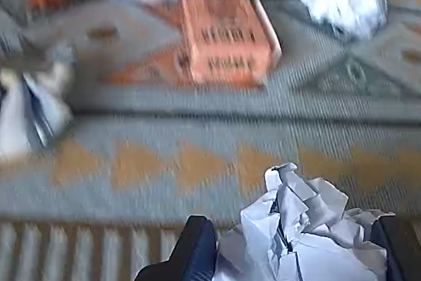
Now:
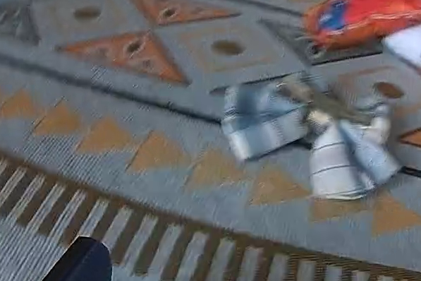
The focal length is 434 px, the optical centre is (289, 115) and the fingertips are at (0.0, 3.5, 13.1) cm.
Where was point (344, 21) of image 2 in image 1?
out of view
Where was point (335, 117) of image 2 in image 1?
[17, 74]
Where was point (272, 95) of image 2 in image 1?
out of view
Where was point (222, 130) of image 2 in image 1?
out of view
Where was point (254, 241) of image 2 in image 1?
out of view
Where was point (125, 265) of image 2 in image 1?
out of view
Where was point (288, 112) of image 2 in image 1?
out of view
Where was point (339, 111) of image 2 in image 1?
[24, 66]
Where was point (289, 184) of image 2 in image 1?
out of view
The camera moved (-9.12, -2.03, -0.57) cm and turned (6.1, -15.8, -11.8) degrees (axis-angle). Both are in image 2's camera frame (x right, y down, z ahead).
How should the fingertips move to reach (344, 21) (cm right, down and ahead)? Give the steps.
Match in image 1: out of view, so can't triangulate
Depth by eye: about 26.6 cm
Right of the camera = (x - centre x) * depth / focal length = (344 - 289) * 26.6 / 434 = 3.4 cm
Down from the camera = (y - centre y) * depth / focal length = (21 - 115) * 26.6 / 434 = -5.8 cm
Offset = (right, down, depth) - fingertips = (3.4, -5.8, 26.6) - (0.0, 3.5, 13.1) = (3.4, -9.3, 13.5) cm
Would closing now pinch that exact spot? no
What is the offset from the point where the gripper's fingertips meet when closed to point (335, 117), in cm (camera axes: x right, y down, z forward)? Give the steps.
Match in image 1: (17, 74)
Lens distortion: too large to triangulate
Depth by eye: about 20.8 cm
Right of the camera = (x - centre x) * depth / focal length = (335 - 289) * 20.8 / 434 = 2.2 cm
Down from the camera = (y - centre y) * depth / focal length = (117 - 115) * 20.8 / 434 = 0.1 cm
Offset = (right, down, depth) - fingertips = (2.2, 0.1, 20.8) - (0.0, 3.5, 13.1) = (2.2, -3.4, 7.7) cm
Would closing now pinch that exact spot? no
